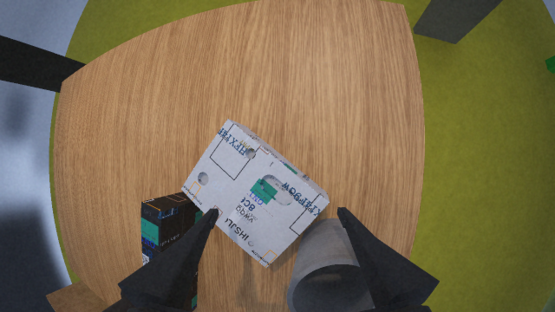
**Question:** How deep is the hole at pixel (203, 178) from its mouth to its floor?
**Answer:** about 0.6 cm

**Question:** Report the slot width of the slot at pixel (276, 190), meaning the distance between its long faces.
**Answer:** about 1.7 cm

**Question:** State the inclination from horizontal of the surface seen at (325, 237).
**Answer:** about 90 deg

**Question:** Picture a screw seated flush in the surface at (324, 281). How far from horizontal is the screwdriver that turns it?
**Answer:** about 1 deg

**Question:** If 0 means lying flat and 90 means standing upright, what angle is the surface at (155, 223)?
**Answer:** about 1 deg

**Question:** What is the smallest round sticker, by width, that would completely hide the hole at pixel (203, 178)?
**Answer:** about 1.4 cm

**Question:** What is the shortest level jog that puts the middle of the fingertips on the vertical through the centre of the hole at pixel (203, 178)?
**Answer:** about 8.5 cm

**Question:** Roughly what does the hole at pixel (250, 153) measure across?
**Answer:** about 1.0 cm

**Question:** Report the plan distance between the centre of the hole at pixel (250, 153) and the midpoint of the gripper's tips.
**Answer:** about 5.5 cm

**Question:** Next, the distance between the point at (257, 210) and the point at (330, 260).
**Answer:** about 8.5 cm

